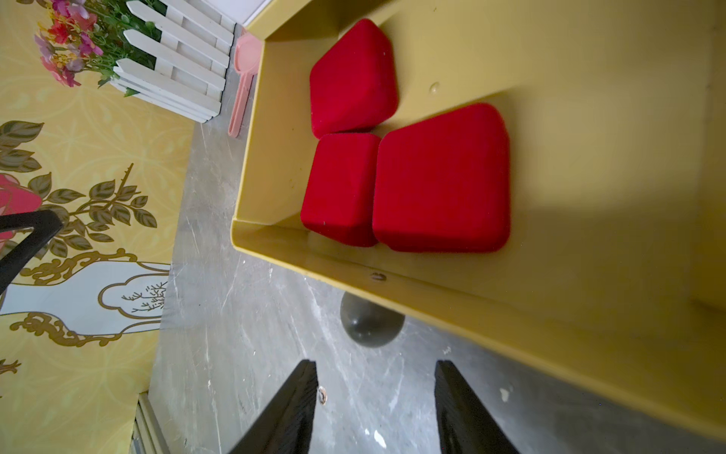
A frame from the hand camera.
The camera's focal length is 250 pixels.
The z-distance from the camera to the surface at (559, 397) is 3.7 in.
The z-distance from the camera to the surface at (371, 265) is 5.9 in.
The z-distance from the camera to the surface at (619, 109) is 3.4 in.
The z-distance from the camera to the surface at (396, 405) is 5.3 in.
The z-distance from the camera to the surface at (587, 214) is 3.5 in.
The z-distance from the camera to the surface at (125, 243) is 19.3 in.
